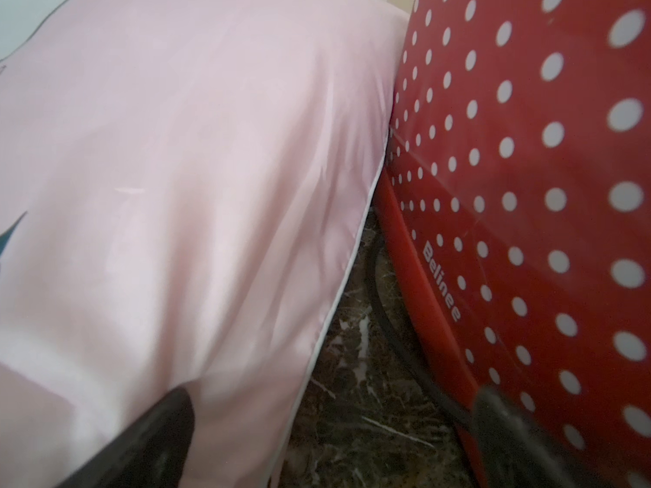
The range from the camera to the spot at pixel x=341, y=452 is 0.15 m.
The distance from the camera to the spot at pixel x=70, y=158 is 0.12 m.
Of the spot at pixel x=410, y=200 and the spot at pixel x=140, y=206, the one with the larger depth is the spot at pixel x=410, y=200.
